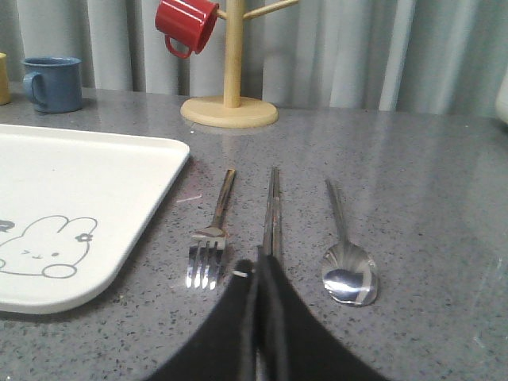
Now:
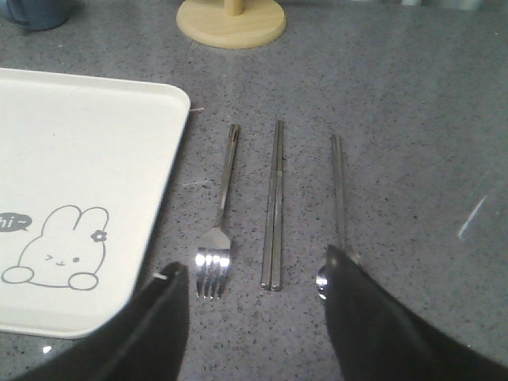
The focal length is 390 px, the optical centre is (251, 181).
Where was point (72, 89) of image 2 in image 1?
[78, 143]
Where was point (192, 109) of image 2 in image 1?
[191, 159]
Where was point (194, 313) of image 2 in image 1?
[182, 303]
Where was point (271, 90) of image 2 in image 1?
[266, 150]
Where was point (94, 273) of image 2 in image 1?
[73, 265]
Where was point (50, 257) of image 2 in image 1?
[27, 252]
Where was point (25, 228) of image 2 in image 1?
[5, 231]
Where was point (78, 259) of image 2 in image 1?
[57, 254]
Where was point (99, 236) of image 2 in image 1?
[84, 238]
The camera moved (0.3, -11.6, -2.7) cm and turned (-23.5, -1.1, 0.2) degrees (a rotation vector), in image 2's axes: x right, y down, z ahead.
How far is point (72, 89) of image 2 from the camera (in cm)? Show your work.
Same point in image 1: (78, 143)
Lens distortion: small
With the camera's turn undone = (78, 143) rotated by (23.5, 1.1, -0.2) degrees = (64, -34)
Shift in y = -34 − 89 = -123 px
Pixels from centre = -34 − 181 = -215 px
Depth = (focal length × move down − pixels from centre × move ahead) ÷ shift = (390 × (-11.6) − (-215) × (-2.7)) ÷ (-123) = (-4524 − 580.5) ÷ (-123) = -5104.5 ÷ (-123) = 41.5 cm
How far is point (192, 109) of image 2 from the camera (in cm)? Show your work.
Same point in image 1: (191, 159)
Lens distortion: small
With the camera's turn undone = (191, 159) rotated by (23.5, 1.1, -0.2) degrees = (192, -15)
Shift in y = -15 − 109 = -124 px
Pixels from centre = -15 − 181 = -196 px
Depth = (focal length × move down − pixels from centre × move ahead) ÷ shift = (390 × (-11.6) − (-196) × (-2.7)) ÷ (-124) = (-4524 − 529.2) ÷ (-124) = -5053.2 ÷ (-124) = 40.8 cm
